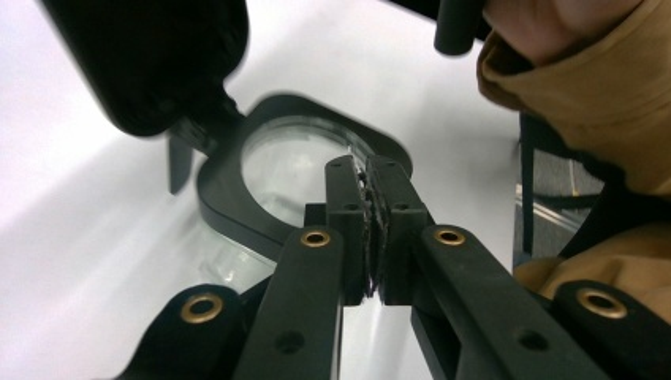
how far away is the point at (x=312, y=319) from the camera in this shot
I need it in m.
0.051
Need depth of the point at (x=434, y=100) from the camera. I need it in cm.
33.6
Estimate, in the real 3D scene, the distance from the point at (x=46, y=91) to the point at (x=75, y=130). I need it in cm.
4.2
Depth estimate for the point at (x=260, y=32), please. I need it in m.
0.333
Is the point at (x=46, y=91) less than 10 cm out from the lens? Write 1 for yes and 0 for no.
0
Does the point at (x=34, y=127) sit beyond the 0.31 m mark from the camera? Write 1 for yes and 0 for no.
0
